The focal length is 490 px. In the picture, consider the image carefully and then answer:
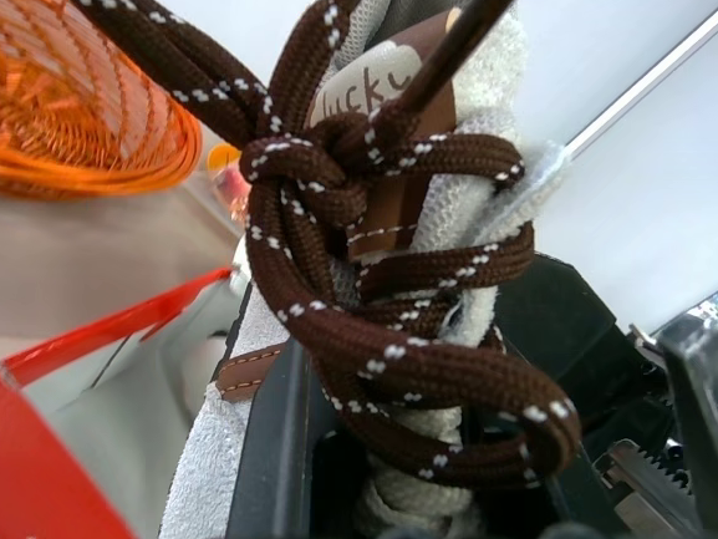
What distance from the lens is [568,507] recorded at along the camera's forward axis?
62mm

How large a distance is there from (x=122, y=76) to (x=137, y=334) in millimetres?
284

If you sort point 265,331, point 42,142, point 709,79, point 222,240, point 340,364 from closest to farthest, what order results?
point 340,364, point 265,331, point 42,142, point 222,240, point 709,79

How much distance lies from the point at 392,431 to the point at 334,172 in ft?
0.109

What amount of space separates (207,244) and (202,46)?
0.397m

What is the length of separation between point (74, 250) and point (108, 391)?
0.112 meters

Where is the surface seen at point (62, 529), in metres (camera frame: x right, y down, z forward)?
(-0.111, 0.097, 0.177)

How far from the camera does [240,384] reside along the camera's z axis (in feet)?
0.299

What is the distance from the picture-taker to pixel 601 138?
3.329ft

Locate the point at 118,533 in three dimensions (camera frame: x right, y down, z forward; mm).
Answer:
(-83, 91, 164)

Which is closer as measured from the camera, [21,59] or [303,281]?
[303,281]

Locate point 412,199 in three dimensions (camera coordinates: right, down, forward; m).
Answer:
(0.007, -0.009, 0.064)

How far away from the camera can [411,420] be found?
6.4 cm

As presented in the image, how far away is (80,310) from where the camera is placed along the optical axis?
301mm

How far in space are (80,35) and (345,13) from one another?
45.8 cm

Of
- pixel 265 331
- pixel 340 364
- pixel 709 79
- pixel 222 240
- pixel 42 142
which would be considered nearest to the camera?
pixel 340 364

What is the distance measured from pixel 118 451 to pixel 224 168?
0.284m

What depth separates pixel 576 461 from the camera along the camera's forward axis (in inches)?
2.57

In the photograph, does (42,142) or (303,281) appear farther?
(42,142)

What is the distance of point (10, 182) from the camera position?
0.294 meters

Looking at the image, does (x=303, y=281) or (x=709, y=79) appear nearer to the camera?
(x=303, y=281)

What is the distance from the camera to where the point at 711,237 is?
102.6cm

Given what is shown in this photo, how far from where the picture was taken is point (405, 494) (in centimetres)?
6.3
